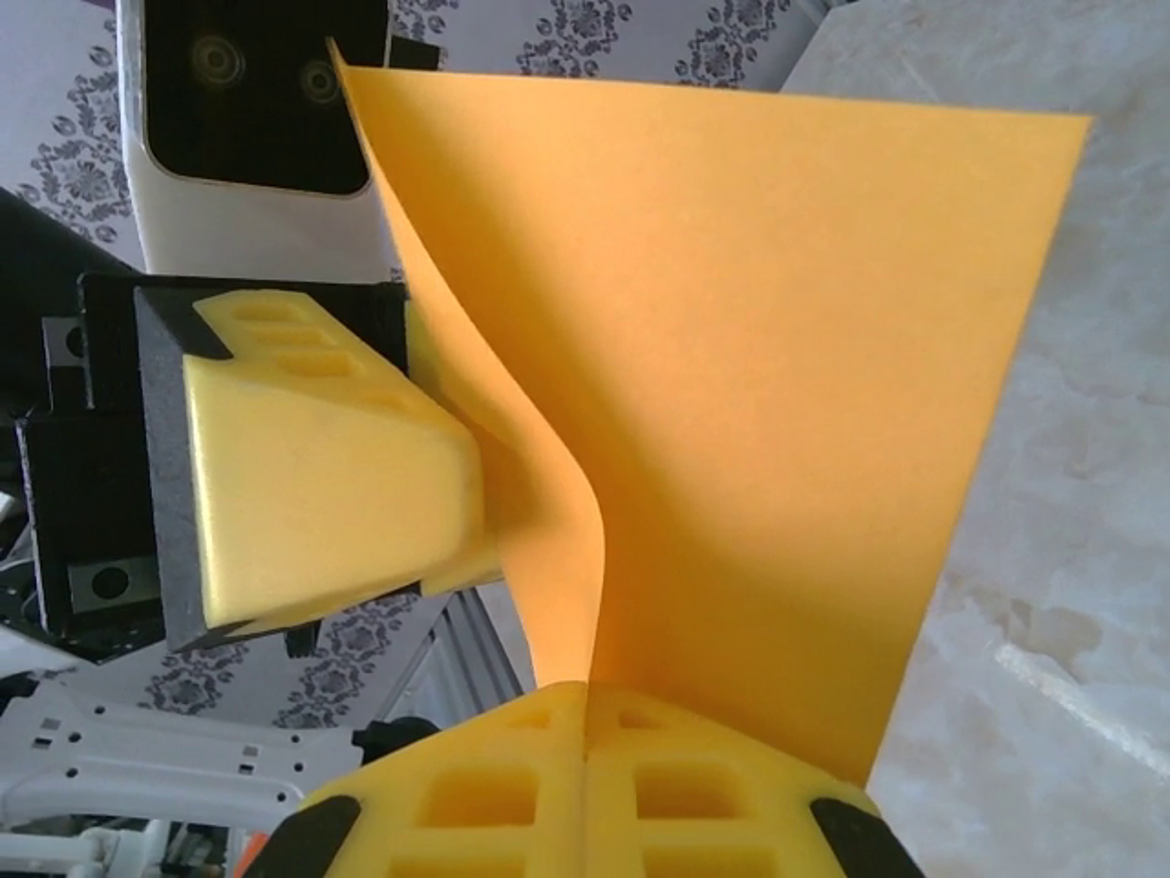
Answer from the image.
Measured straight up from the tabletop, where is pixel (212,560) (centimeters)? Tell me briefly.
It's 33.7 cm up.
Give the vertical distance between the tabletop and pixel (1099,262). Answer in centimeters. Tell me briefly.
It's 0.0 cm up.
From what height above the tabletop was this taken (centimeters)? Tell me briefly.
The camera is at 35.1 cm.
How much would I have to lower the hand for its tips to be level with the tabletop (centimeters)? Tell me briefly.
The drop is 28.7 cm.
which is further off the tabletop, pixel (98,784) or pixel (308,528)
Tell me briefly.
It's pixel (308,528).
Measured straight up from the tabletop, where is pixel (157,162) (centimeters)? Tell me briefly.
Its height is 36.5 cm.
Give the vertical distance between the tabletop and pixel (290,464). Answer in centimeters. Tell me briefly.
Its height is 33.4 cm.
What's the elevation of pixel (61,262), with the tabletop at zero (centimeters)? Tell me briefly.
It's 37.8 cm up.
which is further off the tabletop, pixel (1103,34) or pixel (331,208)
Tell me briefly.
It's pixel (331,208).
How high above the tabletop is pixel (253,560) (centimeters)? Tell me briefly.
It's 33.3 cm up.
